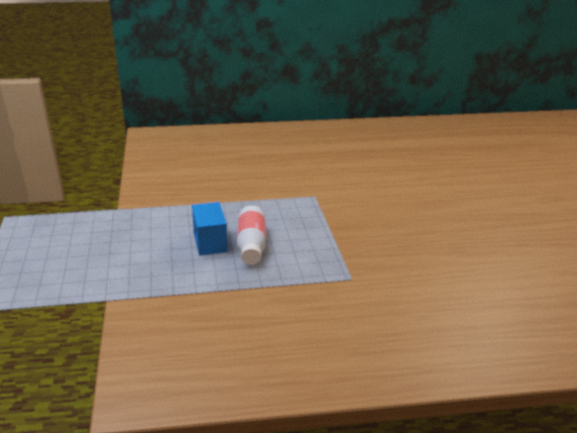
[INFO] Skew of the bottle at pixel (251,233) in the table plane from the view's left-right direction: 88 deg
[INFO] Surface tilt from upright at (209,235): 0 deg
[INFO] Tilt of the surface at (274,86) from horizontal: 90 deg
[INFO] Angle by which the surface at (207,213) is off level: 0 deg
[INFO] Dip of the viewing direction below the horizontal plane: 33 deg
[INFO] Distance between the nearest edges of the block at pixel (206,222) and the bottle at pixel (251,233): 15 mm
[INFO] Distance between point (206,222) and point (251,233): 72 mm
